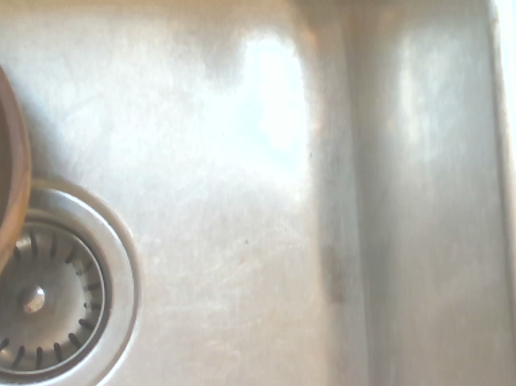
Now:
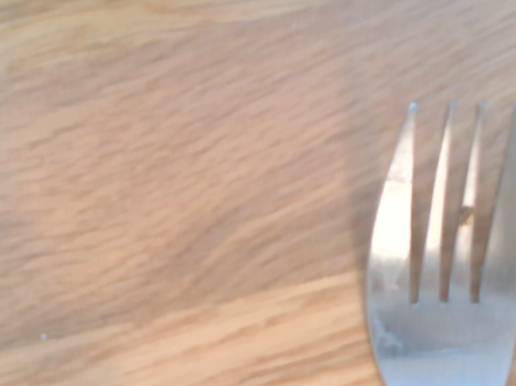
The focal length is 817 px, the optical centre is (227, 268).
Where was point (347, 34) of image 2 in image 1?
out of view
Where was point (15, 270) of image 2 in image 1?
out of view
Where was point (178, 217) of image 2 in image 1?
out of view
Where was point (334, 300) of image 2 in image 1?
out of view
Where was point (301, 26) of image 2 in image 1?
out of view
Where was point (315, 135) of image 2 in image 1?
out of view
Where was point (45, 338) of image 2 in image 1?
out of view
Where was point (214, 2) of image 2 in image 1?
out of view
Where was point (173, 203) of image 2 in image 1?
out of view
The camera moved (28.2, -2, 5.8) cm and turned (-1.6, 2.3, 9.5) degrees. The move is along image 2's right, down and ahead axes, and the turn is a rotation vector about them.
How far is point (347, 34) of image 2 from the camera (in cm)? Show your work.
In image 1: out of view, so can't triangulate
Depth by eye ≈ 15.4 cm
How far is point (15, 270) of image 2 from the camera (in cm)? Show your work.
In image 1: out of view, so can't triangulate
Depth by eye ≈ 15.1 cm
